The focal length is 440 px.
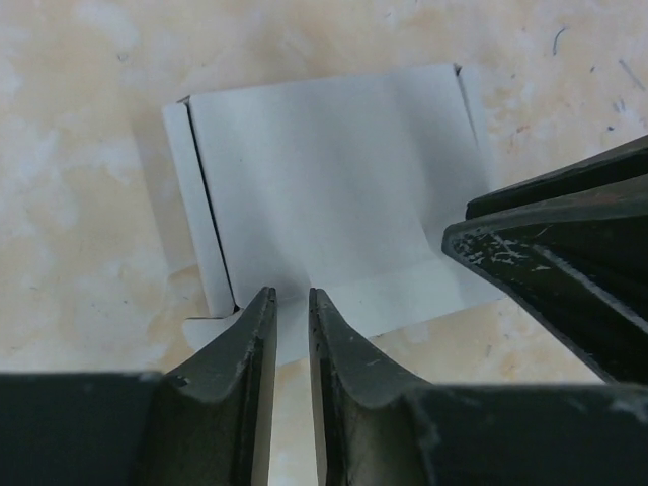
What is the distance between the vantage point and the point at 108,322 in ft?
0.537

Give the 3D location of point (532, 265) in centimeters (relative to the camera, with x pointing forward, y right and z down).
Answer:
(14.3, 6.5, 0.7)

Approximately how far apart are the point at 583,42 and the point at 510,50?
0.053 m

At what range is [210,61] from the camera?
185 mm

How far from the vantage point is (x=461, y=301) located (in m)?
0.191

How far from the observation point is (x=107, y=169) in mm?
168

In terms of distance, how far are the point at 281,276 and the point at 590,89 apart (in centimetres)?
21.6

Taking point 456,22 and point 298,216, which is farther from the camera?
point 456,22

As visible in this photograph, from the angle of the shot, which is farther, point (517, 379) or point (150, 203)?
point (517, 379)

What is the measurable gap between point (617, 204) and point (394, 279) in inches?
3.26

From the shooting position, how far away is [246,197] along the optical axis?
161 millimetres

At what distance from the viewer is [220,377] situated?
0.248 feet

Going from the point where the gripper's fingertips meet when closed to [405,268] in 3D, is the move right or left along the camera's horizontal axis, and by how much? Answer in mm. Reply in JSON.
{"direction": "right", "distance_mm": 44}

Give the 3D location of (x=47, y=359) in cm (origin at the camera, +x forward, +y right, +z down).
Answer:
(15.5, -10.4, 4.4)

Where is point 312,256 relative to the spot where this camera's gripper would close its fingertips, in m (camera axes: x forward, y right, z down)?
(0.017, 0.007, -0.014)

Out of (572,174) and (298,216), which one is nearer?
(572,174)

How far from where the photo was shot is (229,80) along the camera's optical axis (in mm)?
188

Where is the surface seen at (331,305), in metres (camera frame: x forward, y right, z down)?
(0.126, 0.002, 0.018)

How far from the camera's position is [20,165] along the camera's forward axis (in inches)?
6.19

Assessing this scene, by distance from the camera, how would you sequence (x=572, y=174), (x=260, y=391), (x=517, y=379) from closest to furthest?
(x=260, y=391) → (x=572, y=174) → (x=517, y=379)

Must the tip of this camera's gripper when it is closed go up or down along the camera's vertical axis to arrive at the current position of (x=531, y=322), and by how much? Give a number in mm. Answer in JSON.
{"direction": "down", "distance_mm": 21}

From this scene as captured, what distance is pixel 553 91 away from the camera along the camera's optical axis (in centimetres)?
24.8

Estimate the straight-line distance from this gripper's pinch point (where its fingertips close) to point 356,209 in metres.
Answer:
0.046

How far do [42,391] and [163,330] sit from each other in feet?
0.483

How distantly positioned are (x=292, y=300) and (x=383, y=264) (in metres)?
0.039

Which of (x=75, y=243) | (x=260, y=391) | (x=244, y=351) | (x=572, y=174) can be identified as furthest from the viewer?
(x=75, y=243)

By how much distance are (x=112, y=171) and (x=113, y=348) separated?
70mm
